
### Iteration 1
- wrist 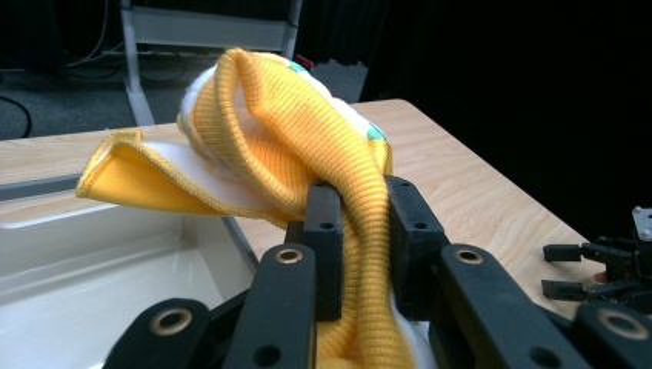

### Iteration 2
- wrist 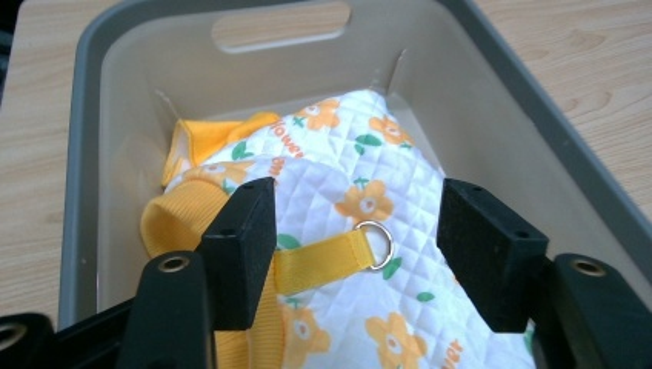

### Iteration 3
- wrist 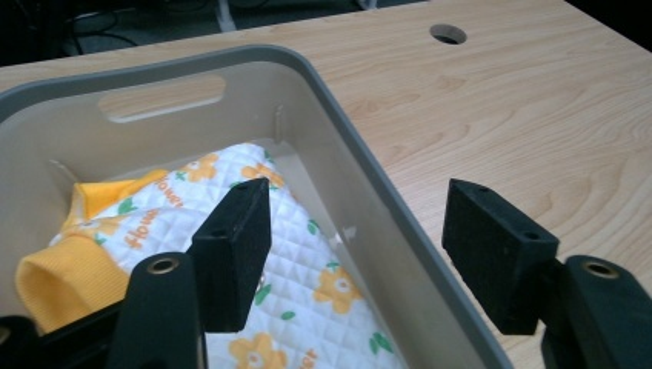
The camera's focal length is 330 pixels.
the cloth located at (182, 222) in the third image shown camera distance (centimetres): 19.2
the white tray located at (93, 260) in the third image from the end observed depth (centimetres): 28.0
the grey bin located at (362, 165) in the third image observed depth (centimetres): 18.9
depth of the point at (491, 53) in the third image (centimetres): 41.8
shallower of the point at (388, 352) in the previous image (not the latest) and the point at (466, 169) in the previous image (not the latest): point at (388, 352) in the previous image (not the latest)
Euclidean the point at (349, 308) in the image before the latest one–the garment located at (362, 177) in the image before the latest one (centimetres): 6.4
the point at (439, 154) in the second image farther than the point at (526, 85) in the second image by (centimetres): 7.6
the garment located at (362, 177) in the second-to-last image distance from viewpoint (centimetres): 17.3
